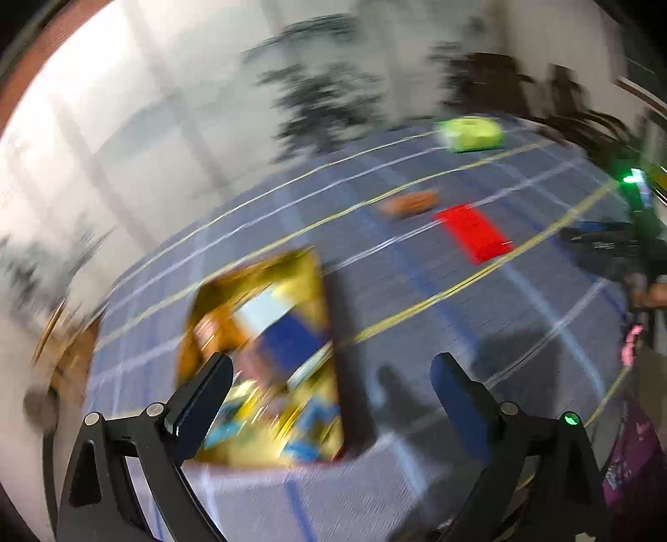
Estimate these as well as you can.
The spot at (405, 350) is 0.000 m above the tabletop.
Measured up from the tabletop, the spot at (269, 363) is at 0.025 m.
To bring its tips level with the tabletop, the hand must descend 0.115 m.
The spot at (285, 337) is 0.027 m above the tabletop.
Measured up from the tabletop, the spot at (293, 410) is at 0.017 m.
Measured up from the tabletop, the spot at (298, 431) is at 0.019 m.
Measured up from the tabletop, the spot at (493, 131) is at 0.041 m.
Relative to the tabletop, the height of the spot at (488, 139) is 0.027 m.
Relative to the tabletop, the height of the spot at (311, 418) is 0.015 m.
